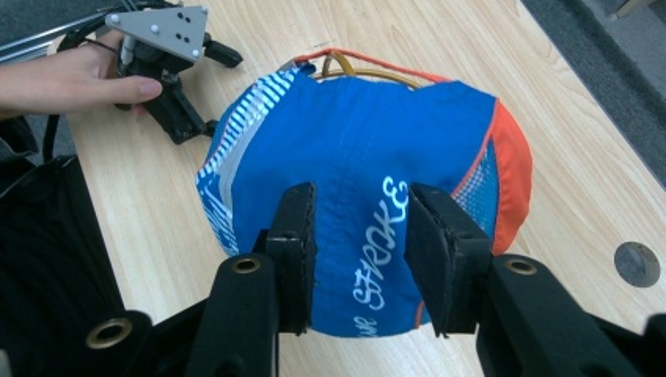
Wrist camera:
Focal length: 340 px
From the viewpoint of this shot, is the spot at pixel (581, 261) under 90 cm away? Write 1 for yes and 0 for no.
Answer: 1
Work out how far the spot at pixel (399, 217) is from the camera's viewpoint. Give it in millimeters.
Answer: The depth is 128 mm.
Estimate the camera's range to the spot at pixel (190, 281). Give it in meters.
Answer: The spot at pixel (190, 281) sits about 0.353 m away.
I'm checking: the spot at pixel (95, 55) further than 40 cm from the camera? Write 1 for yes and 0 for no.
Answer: 0
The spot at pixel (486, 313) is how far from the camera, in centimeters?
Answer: That's 7.0 cm.
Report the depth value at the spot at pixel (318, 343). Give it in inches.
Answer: Roughly 13.4 in from the viewpoint.
